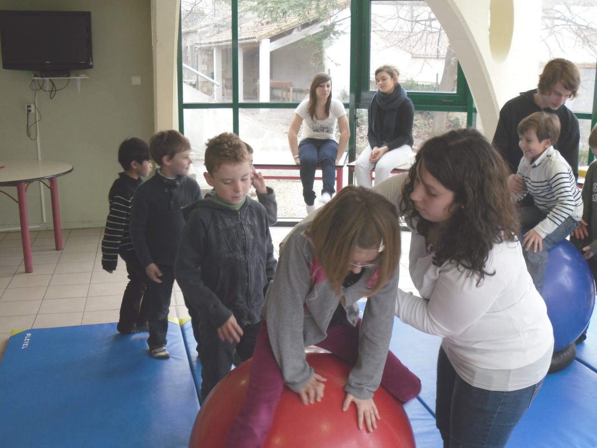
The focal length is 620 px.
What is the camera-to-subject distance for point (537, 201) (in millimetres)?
3353

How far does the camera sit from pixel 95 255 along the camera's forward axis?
603 centimetres

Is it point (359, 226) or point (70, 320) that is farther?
point (70, 320)

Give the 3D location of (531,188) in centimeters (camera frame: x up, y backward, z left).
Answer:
(19, -335, -127)

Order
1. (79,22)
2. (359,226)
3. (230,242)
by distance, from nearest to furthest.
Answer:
1. (359,226)
2. (230,242)
3. (79,22)

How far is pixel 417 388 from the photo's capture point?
204cm

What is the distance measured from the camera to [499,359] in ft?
5.86

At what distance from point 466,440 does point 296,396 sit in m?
0.54

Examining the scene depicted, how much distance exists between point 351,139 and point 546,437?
15.8ft

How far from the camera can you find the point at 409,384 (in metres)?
2.02

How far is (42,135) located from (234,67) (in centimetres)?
225

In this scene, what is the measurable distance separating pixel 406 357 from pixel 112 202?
6.46 feet

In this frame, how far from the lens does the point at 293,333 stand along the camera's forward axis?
5.82 ft

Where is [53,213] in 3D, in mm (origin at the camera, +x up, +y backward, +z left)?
(105, -6185, 2450)

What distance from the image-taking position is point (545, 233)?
321 cm

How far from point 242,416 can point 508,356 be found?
0.79 m

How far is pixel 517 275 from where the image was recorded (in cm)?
177

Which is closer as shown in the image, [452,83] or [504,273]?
[504,273]

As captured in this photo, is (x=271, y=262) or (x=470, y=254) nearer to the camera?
(x=470, y=254)

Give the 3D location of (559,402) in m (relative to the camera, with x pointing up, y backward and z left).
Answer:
(-0.92, -3.18, -1.35)

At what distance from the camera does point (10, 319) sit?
173 inches

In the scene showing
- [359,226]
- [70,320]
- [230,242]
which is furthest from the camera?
[70,320]

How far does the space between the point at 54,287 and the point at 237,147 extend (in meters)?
3.20
